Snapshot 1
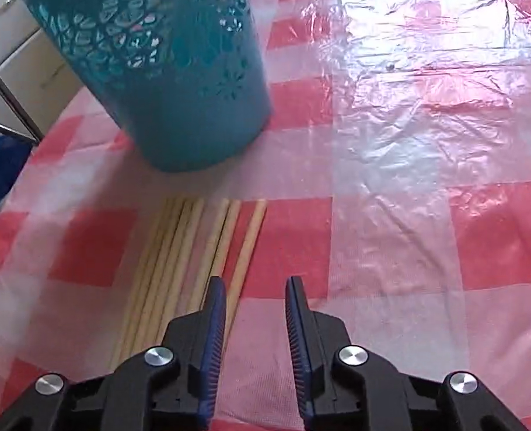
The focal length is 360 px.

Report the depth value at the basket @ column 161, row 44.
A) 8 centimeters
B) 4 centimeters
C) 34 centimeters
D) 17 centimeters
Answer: D)
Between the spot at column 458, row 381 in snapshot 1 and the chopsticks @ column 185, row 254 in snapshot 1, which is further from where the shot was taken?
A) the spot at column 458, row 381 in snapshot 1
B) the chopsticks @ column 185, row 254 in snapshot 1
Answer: B)
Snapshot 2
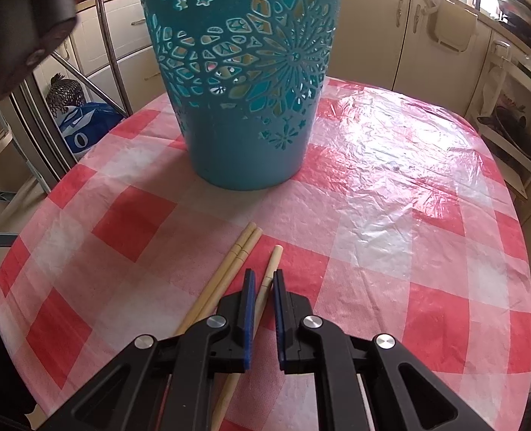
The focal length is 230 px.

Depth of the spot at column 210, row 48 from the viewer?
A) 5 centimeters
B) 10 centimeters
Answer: B)
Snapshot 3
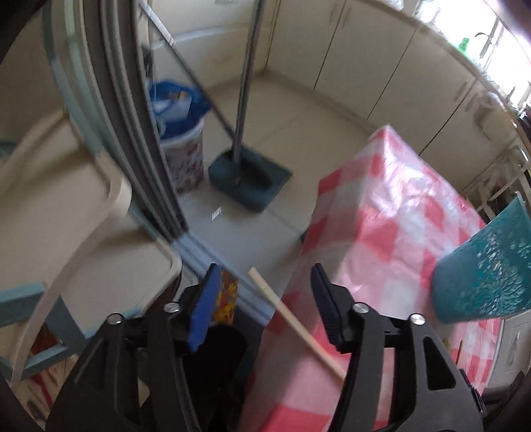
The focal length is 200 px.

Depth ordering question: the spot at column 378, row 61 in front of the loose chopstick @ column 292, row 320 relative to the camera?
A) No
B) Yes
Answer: A)
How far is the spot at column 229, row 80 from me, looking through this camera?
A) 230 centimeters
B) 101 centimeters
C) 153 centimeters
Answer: B)
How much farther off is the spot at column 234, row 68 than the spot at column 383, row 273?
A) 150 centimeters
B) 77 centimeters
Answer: B)
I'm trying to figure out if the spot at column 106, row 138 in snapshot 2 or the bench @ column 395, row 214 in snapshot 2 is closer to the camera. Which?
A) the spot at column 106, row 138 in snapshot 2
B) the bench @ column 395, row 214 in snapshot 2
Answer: B)
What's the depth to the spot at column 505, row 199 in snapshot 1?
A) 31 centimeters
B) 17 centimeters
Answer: B)
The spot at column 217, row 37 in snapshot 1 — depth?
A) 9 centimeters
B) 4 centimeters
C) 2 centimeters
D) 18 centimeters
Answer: D)
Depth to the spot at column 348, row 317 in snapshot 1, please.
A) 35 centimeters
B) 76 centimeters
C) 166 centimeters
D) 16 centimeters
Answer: D)
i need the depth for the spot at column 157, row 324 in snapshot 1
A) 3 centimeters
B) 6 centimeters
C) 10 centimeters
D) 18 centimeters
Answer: D)
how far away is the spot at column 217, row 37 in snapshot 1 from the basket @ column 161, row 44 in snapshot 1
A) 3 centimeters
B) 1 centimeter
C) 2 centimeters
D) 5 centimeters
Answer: A)
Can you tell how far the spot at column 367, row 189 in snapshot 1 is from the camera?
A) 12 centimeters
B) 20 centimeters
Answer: B)
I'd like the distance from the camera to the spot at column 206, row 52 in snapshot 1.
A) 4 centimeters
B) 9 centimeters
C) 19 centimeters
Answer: C)
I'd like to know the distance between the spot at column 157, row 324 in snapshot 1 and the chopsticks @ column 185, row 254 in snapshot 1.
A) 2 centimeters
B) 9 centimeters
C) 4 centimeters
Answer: C)
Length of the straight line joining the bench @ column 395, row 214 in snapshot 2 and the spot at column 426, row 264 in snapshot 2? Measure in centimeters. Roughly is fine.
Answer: 5 centimeters
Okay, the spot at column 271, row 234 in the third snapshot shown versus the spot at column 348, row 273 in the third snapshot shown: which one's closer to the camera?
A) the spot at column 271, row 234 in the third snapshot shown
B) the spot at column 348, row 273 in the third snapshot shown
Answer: B)
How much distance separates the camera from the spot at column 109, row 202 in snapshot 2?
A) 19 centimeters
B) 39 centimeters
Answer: A)
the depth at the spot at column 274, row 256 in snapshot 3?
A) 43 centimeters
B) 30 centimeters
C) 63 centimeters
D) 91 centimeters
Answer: C)
